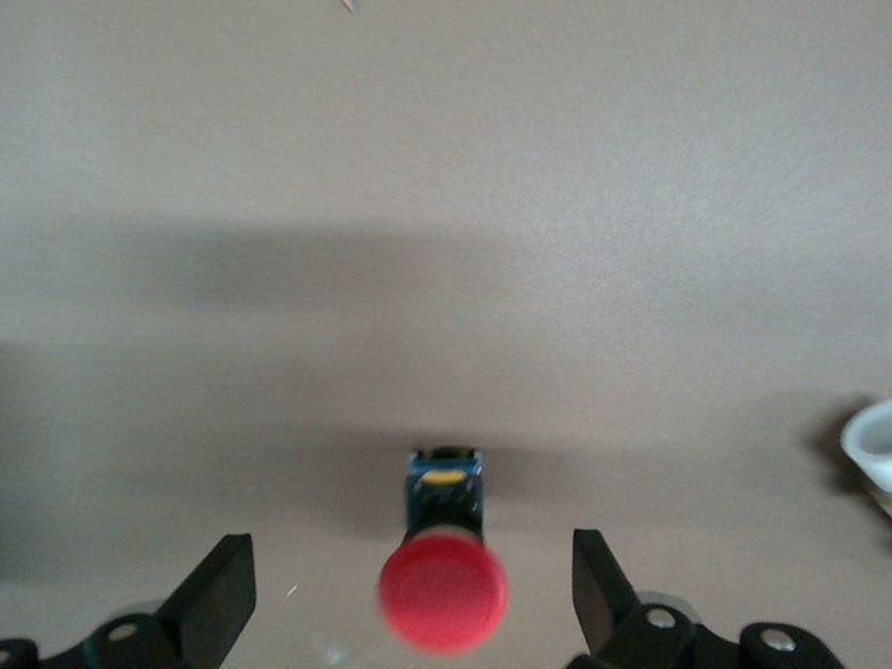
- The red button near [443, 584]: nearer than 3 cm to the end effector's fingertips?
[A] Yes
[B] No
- A
